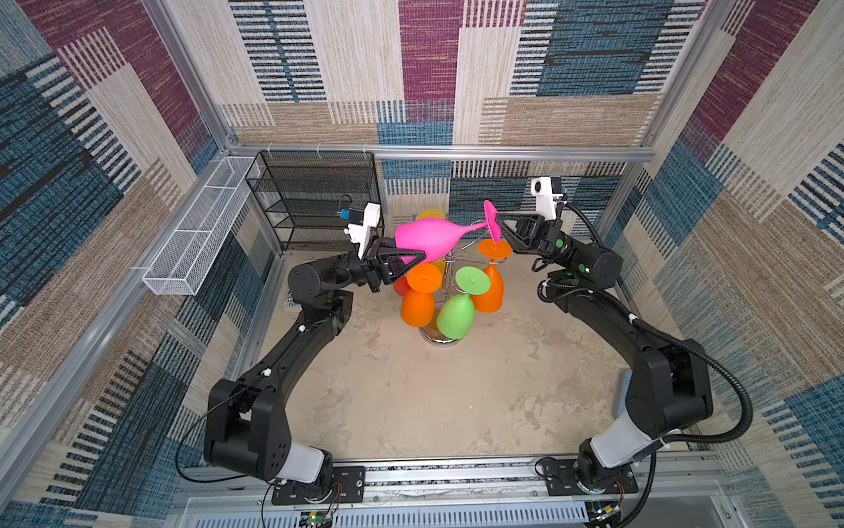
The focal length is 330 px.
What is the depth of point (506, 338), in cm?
99.1
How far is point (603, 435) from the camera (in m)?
0.63
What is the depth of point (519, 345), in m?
0.97
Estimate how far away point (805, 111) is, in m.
0.57
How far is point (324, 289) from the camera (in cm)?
54.5
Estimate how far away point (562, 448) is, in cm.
79.8
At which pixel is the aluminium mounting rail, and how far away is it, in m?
(402, 493), 0.741 m
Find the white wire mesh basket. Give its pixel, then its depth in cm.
(180, 268), 71.3 cm
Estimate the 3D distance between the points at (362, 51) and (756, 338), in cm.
104.7
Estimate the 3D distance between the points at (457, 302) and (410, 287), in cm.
12.9
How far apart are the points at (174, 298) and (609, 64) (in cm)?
117.1
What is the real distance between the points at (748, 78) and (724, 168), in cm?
17.4
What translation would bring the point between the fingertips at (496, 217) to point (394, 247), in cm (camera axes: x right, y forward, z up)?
-18.0, -0.8, -5.5
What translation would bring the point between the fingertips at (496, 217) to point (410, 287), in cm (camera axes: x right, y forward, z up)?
-15.5, 8.9, -12.7
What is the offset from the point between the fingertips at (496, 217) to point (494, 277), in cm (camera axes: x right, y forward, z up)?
3.9, 20.1, -11.0
